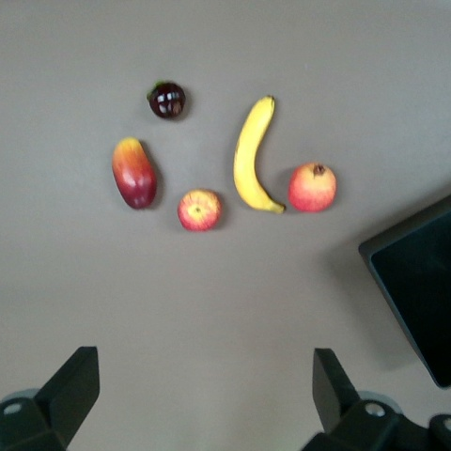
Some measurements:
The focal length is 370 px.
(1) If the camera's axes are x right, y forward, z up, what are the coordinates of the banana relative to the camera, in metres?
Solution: (0.034, 0.599, 0.067)
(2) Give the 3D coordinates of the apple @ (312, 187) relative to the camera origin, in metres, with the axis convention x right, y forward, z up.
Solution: (0.128, 0.555, 0.064)
